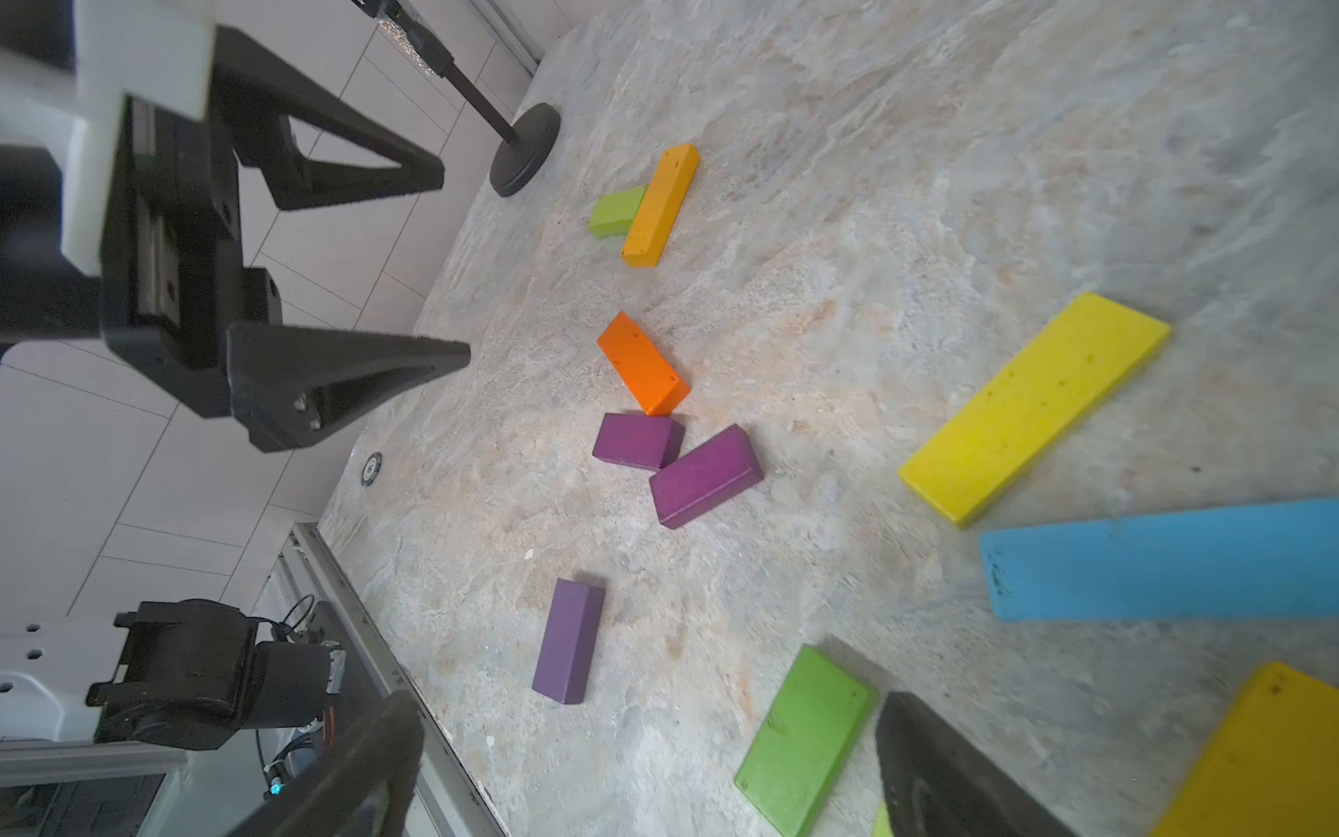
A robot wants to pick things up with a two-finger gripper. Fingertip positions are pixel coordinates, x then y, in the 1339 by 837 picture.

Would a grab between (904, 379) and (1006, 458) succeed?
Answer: No

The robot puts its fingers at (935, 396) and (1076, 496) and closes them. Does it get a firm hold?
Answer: Yes

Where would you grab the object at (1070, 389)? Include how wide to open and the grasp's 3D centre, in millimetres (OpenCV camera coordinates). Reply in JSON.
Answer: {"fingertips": [[962, 382], [1091, 465]], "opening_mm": 52, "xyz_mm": [146, -9, 183]}

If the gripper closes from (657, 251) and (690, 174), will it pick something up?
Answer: No

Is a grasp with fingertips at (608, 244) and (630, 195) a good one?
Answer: Yes

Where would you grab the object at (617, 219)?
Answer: [[612, 251], [645, 181]]

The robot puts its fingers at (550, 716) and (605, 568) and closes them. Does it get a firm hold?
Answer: Yes

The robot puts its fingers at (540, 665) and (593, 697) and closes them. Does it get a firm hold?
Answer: Yes

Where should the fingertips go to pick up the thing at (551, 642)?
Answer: [[543, 714], [601, 563]]

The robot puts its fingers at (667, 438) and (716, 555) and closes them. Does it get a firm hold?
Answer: No

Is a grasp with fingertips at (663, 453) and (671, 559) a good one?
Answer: No

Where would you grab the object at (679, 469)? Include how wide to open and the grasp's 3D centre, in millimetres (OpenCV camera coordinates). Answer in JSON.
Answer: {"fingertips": [[695, 440], [723, 524]], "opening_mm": 52, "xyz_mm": [34, 20, 264]}

